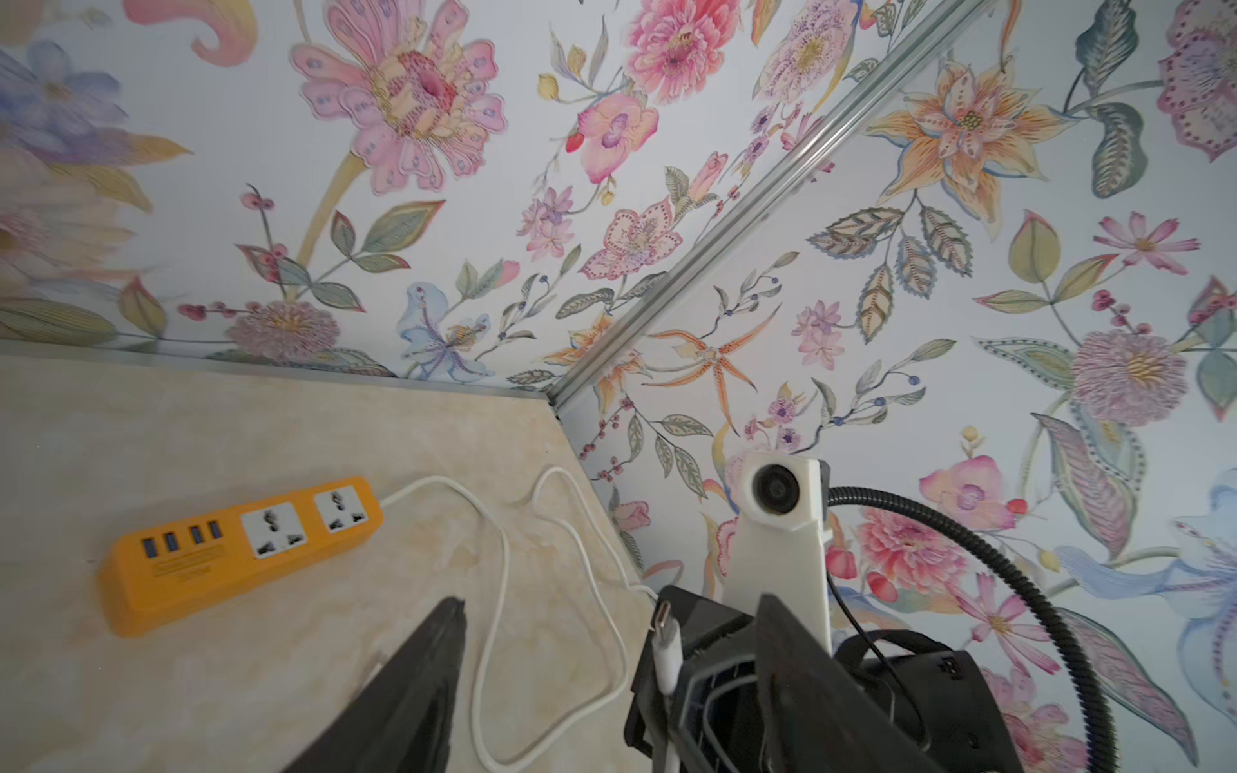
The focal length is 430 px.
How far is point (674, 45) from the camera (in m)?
0.421
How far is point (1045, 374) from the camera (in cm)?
51.9
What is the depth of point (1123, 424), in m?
0.483
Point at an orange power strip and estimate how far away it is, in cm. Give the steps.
Position in the image: (247, 549)
Opposite edges: (221, 510), (253, 588)
Apparent size = sqrt((253 - 221)^2 + (588 - 510)^2) = 84 px
True size ≈ 5.5 cm
Depth = focal length * true size / apparent size = 430 * 5.5 / 84 = 28.2 cm
